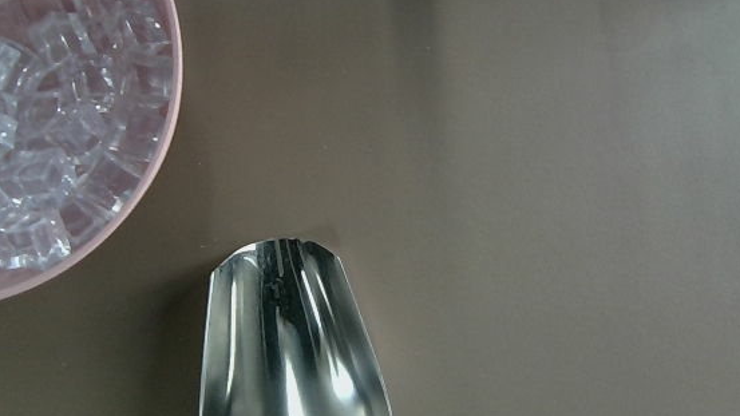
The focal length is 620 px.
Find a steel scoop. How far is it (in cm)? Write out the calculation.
Position in the image: (293, 399)
Endpoints: (202, 373), (380, 373)
Apparent span = 380 − 202 = 178 px
Physical span ≈ 9.3 cm
Depth = focal length × physical span ÷ apparent span = 620 × 9.3 ÷ 178 = 32.4 cm
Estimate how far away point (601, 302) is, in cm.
36.2
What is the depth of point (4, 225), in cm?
28.6
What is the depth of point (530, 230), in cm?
36.1
